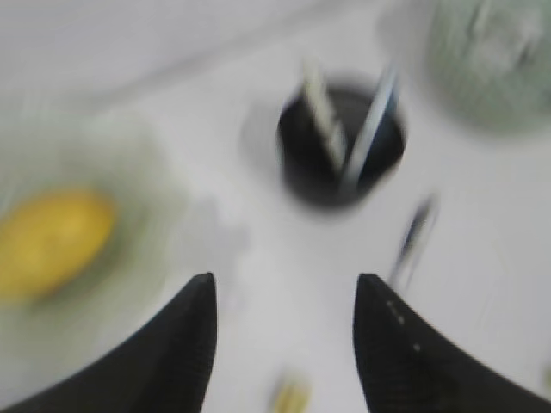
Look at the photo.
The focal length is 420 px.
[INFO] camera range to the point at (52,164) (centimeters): 35
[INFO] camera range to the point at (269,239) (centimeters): 35
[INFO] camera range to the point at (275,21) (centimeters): 39
